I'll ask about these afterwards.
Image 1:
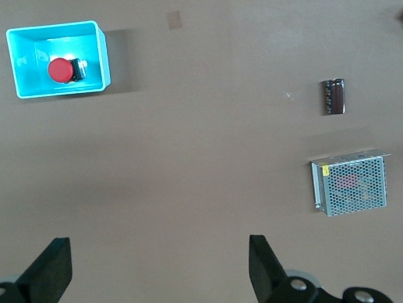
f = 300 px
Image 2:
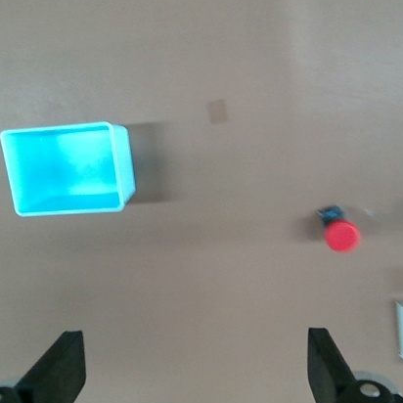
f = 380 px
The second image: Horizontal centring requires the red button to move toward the left.
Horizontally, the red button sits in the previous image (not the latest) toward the left.
